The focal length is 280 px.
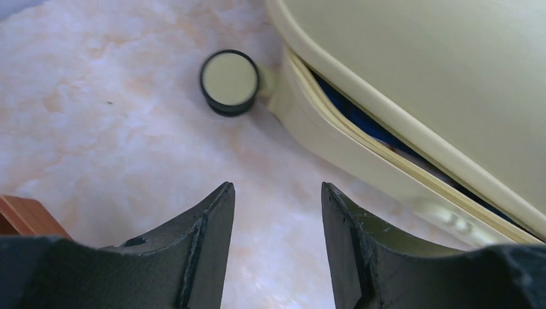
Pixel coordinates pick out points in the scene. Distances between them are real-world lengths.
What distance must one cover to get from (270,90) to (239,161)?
0.078 metres

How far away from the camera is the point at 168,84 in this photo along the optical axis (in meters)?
0.282

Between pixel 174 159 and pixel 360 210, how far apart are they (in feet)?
0.681

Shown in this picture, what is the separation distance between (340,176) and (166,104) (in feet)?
0.654

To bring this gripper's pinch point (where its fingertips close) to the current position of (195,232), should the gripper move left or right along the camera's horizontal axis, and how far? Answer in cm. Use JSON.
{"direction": "left", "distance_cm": 2.5}

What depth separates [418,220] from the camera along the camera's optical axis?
329 millimetres

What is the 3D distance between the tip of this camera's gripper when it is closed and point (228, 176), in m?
0.137

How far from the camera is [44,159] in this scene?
9.25 inches

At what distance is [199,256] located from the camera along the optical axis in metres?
0.084

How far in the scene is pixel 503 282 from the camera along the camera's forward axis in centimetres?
3.5

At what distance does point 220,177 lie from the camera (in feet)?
0.902

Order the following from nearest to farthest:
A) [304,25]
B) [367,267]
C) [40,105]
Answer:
[367,267]
[304,25]
[40,105]

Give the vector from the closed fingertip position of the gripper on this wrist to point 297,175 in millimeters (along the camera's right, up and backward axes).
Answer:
(21, -3, -150)

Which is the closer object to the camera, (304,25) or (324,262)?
(304,25)

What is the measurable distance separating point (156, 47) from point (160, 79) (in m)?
0.036

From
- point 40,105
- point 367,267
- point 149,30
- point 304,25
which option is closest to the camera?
point 367,267

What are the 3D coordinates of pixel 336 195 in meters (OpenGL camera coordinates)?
(0.026, -0.018, -0.124)

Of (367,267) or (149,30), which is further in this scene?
(149,30)

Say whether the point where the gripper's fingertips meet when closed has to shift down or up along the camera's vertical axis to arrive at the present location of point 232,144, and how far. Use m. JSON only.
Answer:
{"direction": "up", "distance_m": 0.030}

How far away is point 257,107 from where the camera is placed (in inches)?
11.95

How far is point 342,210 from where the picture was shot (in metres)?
0.105

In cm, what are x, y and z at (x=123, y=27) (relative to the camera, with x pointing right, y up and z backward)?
(-15.8, 13.1, -28.2)

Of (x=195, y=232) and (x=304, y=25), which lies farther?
(x=304, y=25)

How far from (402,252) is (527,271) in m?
0.030

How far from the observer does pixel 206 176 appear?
0.889 ft

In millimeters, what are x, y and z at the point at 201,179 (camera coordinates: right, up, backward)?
(-74, -24, -269)

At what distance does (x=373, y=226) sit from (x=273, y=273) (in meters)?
0.203
